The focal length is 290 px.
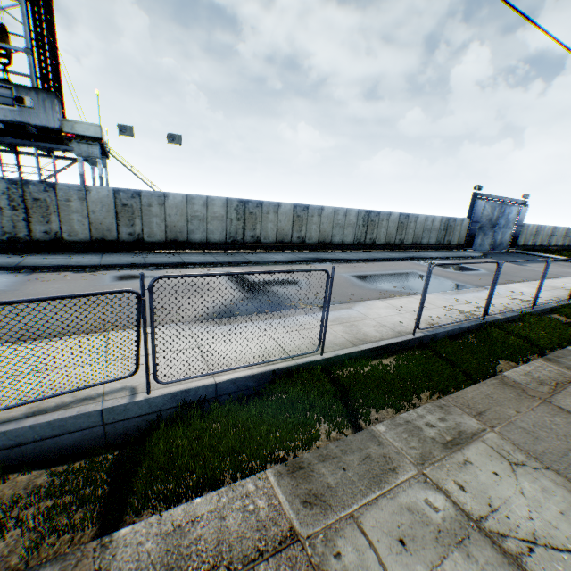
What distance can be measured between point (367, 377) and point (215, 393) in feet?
10.7

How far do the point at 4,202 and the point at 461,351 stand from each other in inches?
769

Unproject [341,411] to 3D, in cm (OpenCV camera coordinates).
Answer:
(101, 229, 518)

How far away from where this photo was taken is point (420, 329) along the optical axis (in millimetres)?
8516

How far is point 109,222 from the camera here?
15.4 meters

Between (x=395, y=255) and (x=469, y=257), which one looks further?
(x=469, y=257)

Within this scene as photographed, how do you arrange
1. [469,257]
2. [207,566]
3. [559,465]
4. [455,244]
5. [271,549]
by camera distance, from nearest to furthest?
[207,566], [271,549], [559,465], [469,257], [455,244]

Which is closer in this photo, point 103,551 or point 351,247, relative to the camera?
point 103,551

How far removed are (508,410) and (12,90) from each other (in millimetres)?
24147

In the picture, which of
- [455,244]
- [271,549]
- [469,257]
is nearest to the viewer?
[271,549]

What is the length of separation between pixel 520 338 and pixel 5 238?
70.6 ft

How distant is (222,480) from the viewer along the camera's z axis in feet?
12.3

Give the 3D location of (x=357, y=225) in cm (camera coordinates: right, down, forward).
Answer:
(594, -498, 2362)

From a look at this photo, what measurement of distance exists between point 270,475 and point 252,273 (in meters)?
3.18

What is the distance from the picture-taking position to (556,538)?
10.9ft

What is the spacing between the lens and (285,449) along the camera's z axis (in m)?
4.37

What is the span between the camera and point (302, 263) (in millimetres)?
18172

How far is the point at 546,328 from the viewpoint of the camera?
9.94 m

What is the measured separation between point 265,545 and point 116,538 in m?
1.54

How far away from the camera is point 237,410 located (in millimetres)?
5262

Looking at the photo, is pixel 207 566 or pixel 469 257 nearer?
pixel 207 566

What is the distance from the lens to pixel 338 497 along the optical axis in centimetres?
357

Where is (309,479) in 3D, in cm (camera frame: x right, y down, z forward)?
(31, 256, 377)
